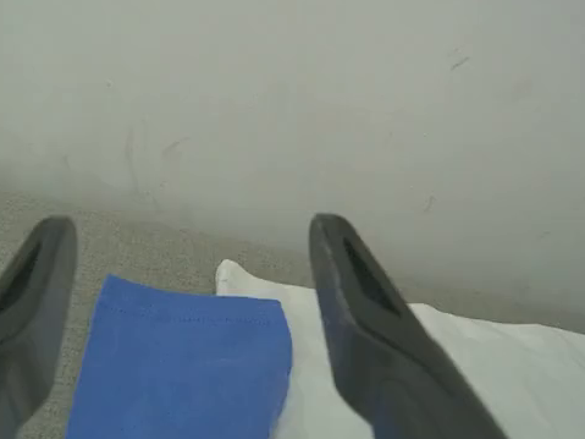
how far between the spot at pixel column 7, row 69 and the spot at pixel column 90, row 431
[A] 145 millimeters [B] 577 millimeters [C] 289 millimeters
C
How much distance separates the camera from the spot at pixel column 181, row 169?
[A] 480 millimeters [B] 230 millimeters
A
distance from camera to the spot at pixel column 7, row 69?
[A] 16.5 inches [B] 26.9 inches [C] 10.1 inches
A
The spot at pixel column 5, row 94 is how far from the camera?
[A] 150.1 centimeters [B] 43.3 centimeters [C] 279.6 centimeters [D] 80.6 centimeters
B
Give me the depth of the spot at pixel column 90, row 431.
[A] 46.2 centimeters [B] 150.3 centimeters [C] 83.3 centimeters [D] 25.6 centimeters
D
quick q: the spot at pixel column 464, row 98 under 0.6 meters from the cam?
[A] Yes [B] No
A
